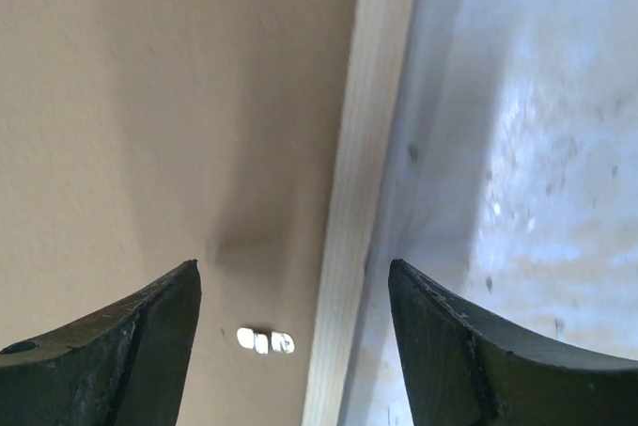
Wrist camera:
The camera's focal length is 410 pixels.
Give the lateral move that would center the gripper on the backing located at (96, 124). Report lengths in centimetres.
7.9 centimetres left
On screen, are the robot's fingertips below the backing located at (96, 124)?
yes
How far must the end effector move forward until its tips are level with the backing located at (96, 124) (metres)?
0.049 metres
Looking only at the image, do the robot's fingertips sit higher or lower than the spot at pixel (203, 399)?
higher
